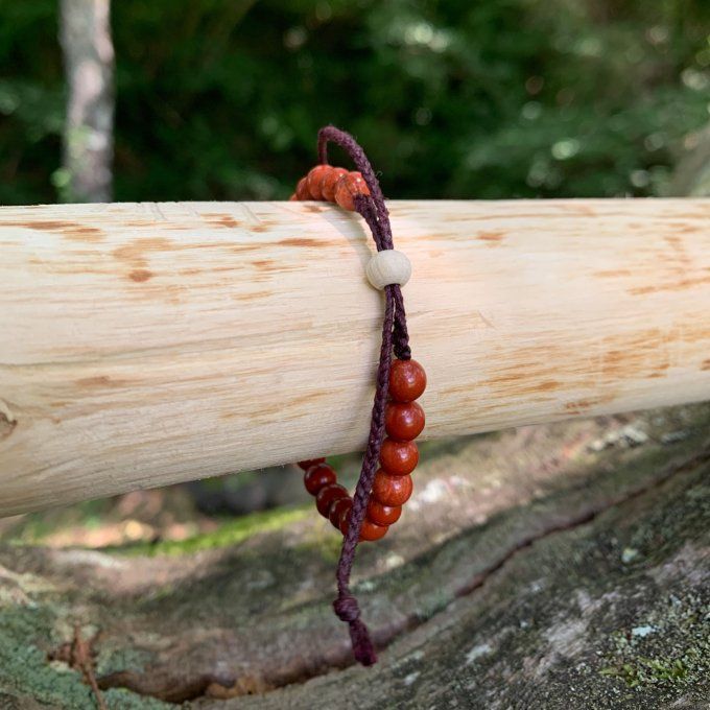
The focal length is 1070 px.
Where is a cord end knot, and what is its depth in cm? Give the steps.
Position in the image: (356, 630)
Edge pixels: (341, 595), (370, 665)
Span in the image = sqrt((370 - 341)^2 + (665 - 595)^2) = 76 px
True span ≈ 1.6 cm
Distance = focal length * true span / span in the image = 1070 * 1.6 / 76 = 22.5 cm
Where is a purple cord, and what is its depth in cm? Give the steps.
Position in the image: (377, 422)
Edge pixels: (356, 142), (364, 664)
Span in the image = sqrt((364 - 356)^2 + (664 - 142)^2) = 522 px
True span ≈ 10.5 cm
Distance = focal length * true span / span in the image = 1070 * 10.5 / 522 = 21.5 cm
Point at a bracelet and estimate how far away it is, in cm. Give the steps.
Position in the image: (391, 388)
Edge pixels: (349, 134), (374, 660)
Span in the image = sqrt((374 - 349)^2 + (660 - 134)^2) = 527 px
True span ≈ 10.7 cm
Distance = focal length * true span / span in the image = 1070 * 10.7 / 527 = 21.7 cm
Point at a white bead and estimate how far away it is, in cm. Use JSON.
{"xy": [388, 268], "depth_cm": 20.4}
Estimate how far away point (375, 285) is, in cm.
20.8
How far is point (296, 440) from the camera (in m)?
0.211
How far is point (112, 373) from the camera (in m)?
0.192
